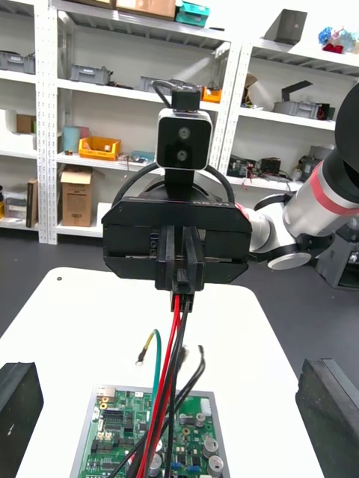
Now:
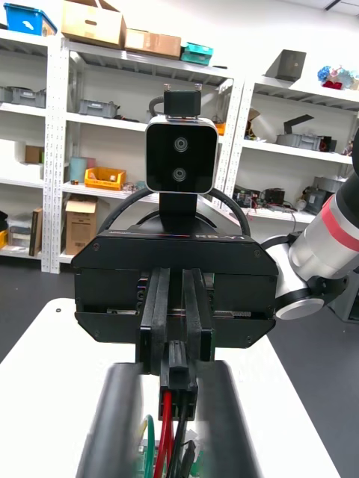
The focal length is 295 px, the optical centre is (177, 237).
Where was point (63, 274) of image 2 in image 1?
[60, 245]
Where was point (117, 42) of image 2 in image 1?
[108, 1]
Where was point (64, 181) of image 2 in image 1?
[58, 152]
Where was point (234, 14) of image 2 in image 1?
out of view
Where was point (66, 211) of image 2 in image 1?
[62, 182]
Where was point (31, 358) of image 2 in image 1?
[38, 321]
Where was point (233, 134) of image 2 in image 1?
[230, 101]
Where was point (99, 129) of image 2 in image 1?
[91, 96]
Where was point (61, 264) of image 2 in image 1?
[58, 235]
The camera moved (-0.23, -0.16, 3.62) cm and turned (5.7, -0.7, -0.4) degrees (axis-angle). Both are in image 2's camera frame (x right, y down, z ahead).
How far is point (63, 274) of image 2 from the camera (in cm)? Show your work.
Match in image 1: (60, 245)
Lens distortion: small
With the camera's turn undone = (60, 245) rotated by (-5.7, 0.7, 0.4) degrees = (63, 274)
Parallax in x = 63 - 63 = 0 px, too small to triangulate
Estimated depth ~ 276.6 cm
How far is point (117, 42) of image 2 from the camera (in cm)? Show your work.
Match in image 1: (108, 1)
Lens distortion: too large to triangulate
Estimated depth ~ 212.3 cm
